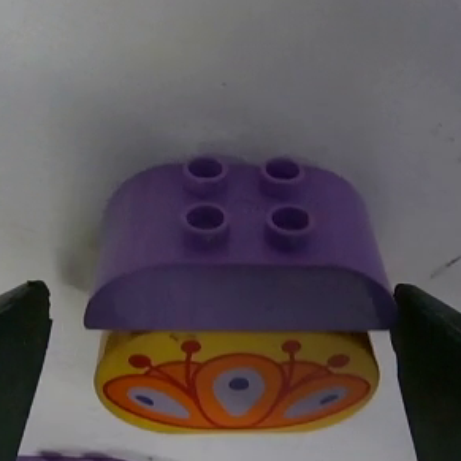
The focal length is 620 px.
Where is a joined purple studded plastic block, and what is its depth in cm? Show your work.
Pixel: (217, 244)
Edges: (102, 243), (374, 243)
Span in pixels = 374 - 102 = 272 px
Real span: about 5.6 cm
Distance = focal length * real span / span in pixels = 620 * 5.6 / 272 = 12.8 cm
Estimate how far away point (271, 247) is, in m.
0.119
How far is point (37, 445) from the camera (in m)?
0.207
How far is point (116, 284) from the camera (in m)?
0.117
